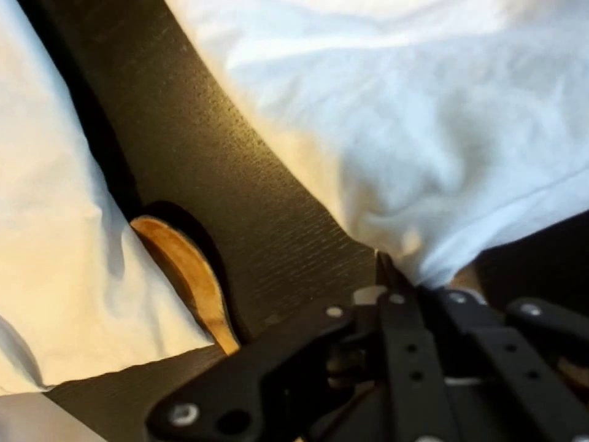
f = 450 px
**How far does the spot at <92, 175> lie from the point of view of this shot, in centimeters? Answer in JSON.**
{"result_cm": 25.0}

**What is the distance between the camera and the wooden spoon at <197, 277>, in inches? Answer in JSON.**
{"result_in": 11.6}

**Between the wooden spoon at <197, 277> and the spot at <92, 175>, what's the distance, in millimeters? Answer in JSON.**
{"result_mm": 89}

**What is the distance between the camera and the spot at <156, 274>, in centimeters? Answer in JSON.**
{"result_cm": 28.6}

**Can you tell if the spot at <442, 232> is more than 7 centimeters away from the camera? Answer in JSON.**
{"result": true}

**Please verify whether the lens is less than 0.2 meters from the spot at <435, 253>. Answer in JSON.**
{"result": true}

